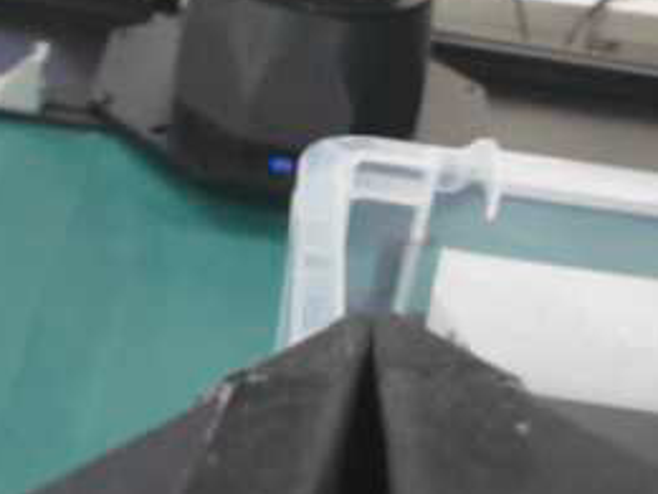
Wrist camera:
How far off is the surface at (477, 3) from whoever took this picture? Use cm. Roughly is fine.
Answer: 106cm
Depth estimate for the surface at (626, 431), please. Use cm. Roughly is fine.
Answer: 46cm
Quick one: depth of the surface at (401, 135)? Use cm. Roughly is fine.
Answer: 77cm
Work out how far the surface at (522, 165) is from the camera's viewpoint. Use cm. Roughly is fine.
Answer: 49cm
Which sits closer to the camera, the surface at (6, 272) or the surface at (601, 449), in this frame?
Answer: the surface at (601, 449)
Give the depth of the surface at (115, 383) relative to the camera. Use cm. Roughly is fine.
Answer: 62cm
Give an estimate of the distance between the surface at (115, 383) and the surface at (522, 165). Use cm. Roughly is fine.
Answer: 20cm
